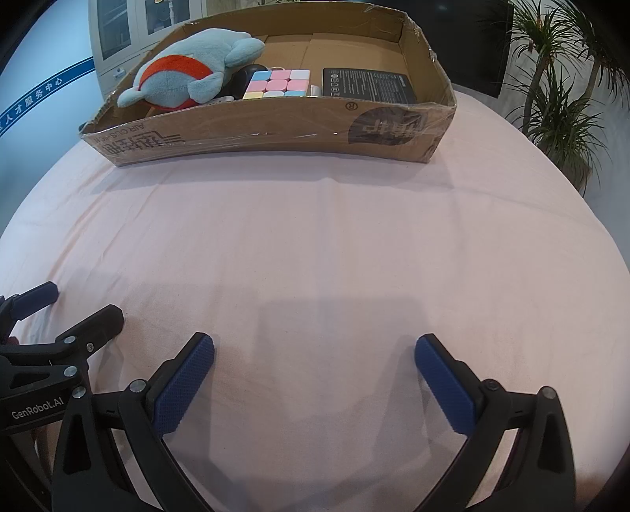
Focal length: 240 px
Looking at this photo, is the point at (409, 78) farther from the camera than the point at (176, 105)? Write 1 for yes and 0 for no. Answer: 1
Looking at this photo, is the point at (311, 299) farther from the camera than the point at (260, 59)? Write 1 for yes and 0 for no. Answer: 0
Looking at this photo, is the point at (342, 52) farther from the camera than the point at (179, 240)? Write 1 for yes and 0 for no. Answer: 1
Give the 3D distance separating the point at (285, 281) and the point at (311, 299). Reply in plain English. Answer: ~20mm
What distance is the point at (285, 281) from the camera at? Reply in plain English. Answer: About 142mm.
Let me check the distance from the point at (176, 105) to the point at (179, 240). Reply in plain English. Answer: My estimate is 186mm.
